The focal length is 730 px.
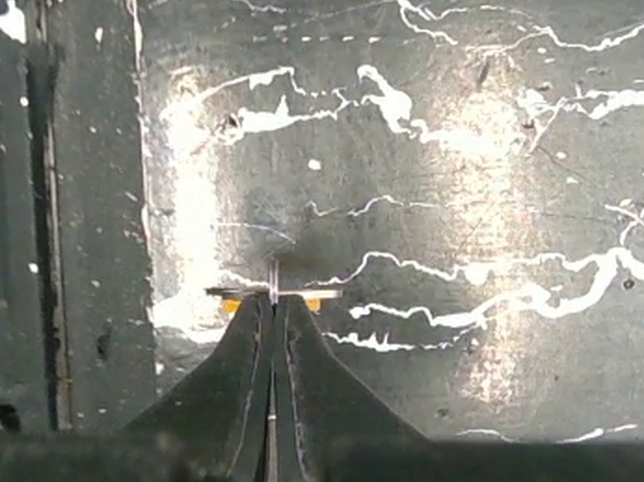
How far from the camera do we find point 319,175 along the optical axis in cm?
22.5

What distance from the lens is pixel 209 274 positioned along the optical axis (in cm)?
23.0

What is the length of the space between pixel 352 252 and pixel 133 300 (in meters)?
0.073

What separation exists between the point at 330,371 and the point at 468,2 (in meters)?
0.153

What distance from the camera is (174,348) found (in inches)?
9.17

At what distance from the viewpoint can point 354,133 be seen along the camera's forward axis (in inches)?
8.81

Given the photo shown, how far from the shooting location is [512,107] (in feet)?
0.726

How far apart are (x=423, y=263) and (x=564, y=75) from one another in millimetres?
70

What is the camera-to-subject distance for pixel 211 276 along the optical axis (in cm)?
23.0

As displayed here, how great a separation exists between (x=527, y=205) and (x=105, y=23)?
0.143 m

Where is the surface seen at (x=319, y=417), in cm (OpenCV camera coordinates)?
(0.0, 2.0, 8.5)

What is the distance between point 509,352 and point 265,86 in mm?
111

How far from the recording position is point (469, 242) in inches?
8.91

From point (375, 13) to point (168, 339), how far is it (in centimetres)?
12.0

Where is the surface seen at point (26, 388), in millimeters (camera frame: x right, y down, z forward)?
(-98, 49, 240)

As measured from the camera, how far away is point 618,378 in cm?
22.9

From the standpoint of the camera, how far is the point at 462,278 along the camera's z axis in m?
0.227

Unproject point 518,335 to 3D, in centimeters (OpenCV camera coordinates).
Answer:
(6.0, 2.9, 22.9)
